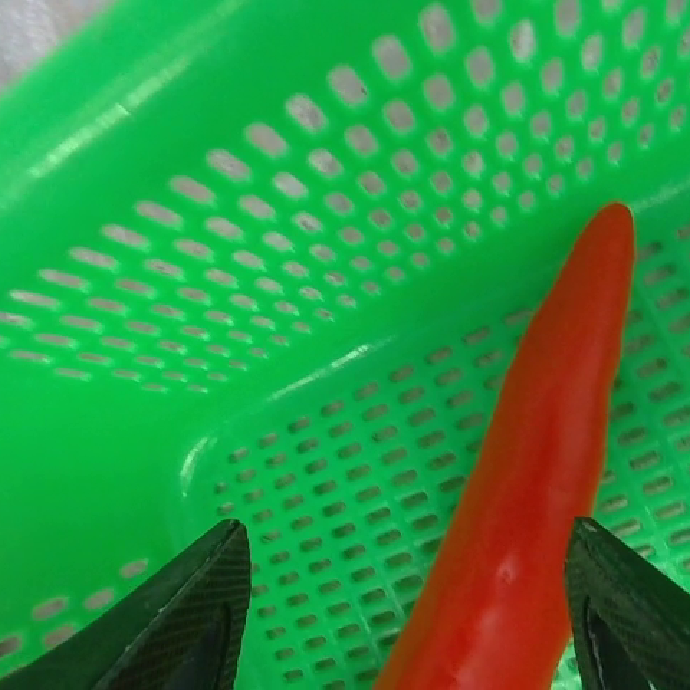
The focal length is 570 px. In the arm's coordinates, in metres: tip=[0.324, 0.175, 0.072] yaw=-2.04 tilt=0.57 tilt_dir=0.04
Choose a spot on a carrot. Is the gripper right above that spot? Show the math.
Carrot: at (534, 459)
Where the gripper would land: (460, 494)
Error right in the image ≈ 0.017 m
Error up in the image ≈ 0.010 m
Image right, in the arm's axes = (cos(yaw), sin(yaw)) = (cos(-2.04), sin(-2.04)) = (-0.452, -0.892)
Image up, in the arm's axes = (-sin(yaw), cos(yaw)) = (0.892, -0.452)
Move = error right × image right + error up × image up = 0.017 × (-0.452, -0.892) + 0.010 × (0.892, -0.452) = (0.001, -0.020) m
New position = tip + move = (0.324, 0.175) + (0.001, -0.020) = (0.325, 0.155) m
Distance to move = √(0.001² + (-0.020)²) = 0.02002 m
Lined up (within 0.02 m)? 0.02002 ≥ 0.02, so no
